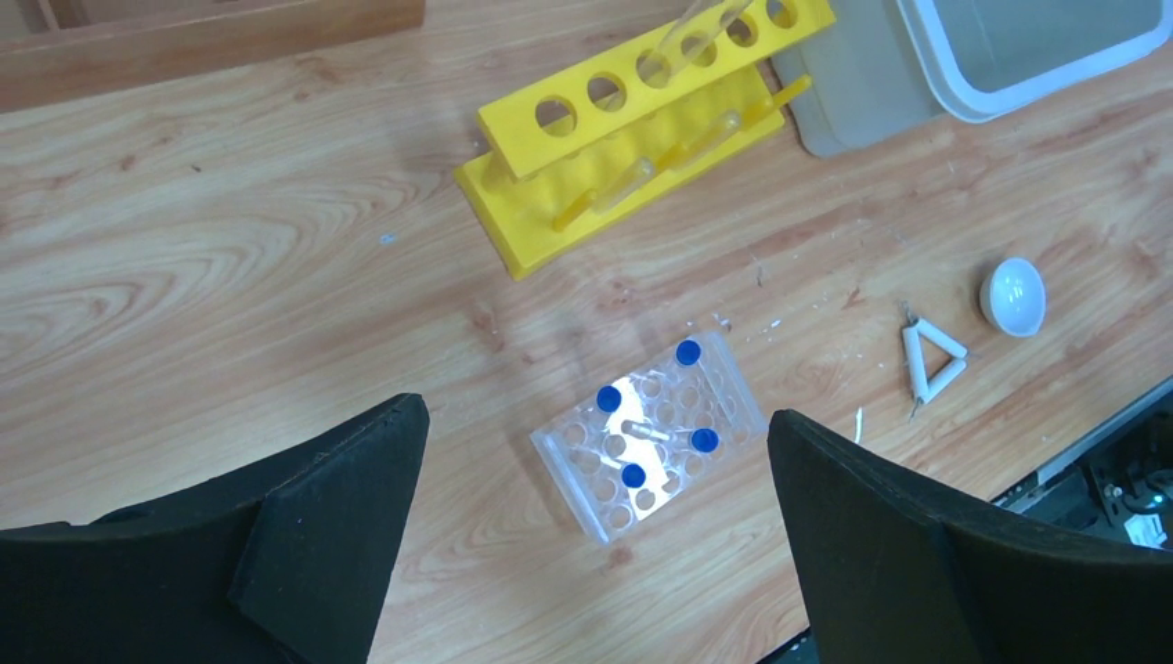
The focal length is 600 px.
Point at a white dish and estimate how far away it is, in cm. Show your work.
Position in the image: (1011, 289)
Opposite edges: (1013, 257), (1013, 335)
Apparent size = 335 − 257 = 78 px
Real size ≈ 6.4 cm
Distance from the camera = focal length × real size / apparent size = 600 × 6.4 / 78 = 49.2 cm
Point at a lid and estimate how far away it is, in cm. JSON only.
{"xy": [1003, 49], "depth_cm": 45.9}
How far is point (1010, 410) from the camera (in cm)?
50.6
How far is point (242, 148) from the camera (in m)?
0.333
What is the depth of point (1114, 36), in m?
0.390
